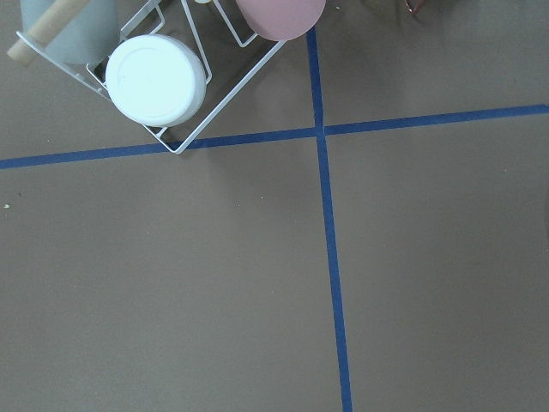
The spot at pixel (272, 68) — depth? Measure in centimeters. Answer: 41 centimeters
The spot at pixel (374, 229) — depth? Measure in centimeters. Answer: 41 centimeters
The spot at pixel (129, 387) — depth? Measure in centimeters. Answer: 41 centimeters
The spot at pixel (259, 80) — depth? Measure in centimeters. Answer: 41 centimeters
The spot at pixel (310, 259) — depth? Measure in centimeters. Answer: 41 centimeters
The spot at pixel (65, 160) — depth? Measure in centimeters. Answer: 41 centimeters
